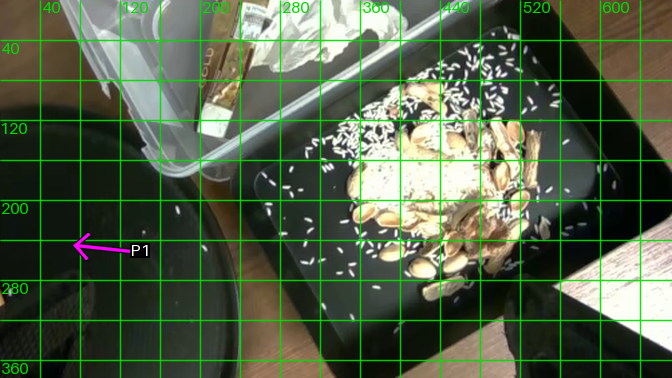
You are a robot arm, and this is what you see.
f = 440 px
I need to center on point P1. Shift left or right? left
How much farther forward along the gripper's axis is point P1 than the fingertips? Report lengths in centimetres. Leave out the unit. 22.5
